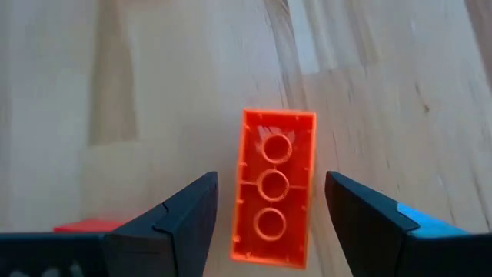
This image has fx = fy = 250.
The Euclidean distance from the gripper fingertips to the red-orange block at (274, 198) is 0.9 cm.
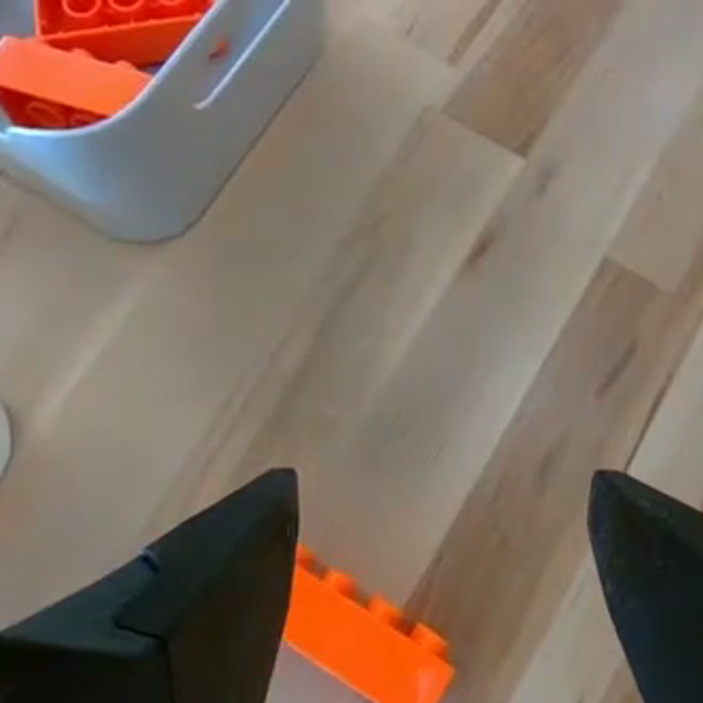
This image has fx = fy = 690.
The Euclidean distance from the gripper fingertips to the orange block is 9.9 cm.
